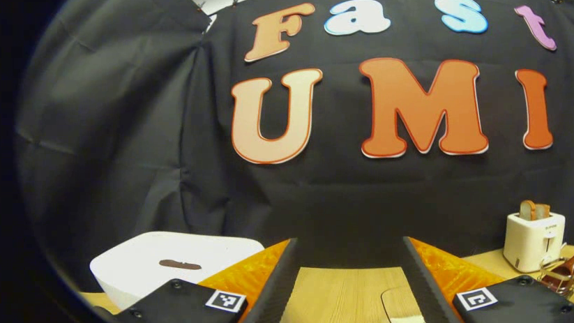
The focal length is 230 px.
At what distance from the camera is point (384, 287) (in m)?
0.452

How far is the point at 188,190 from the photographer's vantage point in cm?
82.9

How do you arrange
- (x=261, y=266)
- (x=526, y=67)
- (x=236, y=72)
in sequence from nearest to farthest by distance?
1. (x=261, y=266)
2. (x=526, y=67)
3. (x=236, y=72)

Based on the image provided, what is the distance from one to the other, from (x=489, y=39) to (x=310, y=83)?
0.633m

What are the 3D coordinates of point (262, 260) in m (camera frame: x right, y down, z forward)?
(-0.019, 0.070, 0.129)

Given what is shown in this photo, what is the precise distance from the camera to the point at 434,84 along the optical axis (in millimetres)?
467

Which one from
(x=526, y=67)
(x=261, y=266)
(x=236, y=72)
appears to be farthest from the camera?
(x=236, y=72)

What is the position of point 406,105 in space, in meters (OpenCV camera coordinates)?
(0.308, -0.166, 0.502)

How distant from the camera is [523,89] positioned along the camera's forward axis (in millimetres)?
335

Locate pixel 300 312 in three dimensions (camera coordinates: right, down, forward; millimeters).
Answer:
(0, 383, 395)

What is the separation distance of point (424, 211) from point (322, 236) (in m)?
0.300

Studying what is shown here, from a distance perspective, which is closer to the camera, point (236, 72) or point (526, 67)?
point (526, 67)

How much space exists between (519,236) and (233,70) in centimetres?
115.7

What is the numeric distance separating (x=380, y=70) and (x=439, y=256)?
589 millimetres

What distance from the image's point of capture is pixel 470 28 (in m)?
0.406

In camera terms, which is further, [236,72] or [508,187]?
[236,72]

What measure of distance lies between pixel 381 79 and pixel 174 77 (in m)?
0.878

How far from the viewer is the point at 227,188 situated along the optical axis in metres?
0.811

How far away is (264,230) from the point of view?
69.2 centimetres

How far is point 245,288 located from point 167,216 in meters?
0.796

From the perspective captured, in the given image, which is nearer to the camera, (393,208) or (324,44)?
(393,208)

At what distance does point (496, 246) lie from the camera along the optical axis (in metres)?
0.409

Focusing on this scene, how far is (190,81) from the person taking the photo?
3.064ft
